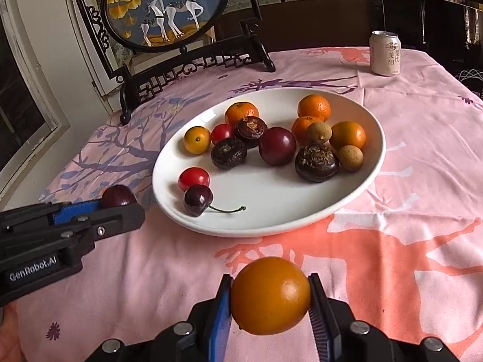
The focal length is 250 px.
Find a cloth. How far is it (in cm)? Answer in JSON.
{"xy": [455, 248], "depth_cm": 16.5}
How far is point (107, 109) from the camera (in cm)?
120.2
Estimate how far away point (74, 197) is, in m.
0.340
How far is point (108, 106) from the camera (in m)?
1.195
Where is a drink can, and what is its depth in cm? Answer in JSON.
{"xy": [383, 44], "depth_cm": 35.3}
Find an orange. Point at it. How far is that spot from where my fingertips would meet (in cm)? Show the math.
Where the fingertips would meet: at (274, 287), depth ≈ 12.9 cm
Orange: at (270, 291), depth ≈ 10.0 cm
Ahead = object depth - fingertip depth = 10.0 - 12.9 = -2.9 cm
Right of the fingertips ≈ -0.2 cm
Down from the fingertips ≈ -0.7 cm
Total distance = √(ahead² + right² + down²) = √((-2.9)² + (-0.2)² + (-0.7)²) = 3.0 cm
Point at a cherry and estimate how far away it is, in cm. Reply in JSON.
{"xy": [191, 177], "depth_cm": 23.9}
